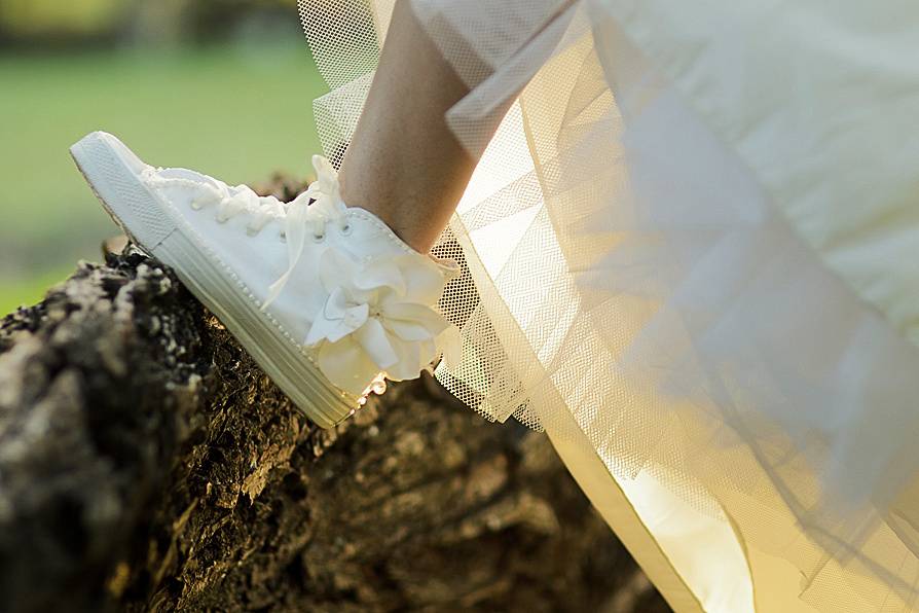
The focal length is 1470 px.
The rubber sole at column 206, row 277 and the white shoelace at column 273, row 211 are 71 mm apart.
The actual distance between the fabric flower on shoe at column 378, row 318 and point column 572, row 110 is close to 186 mm.
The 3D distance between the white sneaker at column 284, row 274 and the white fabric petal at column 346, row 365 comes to 73 mm.
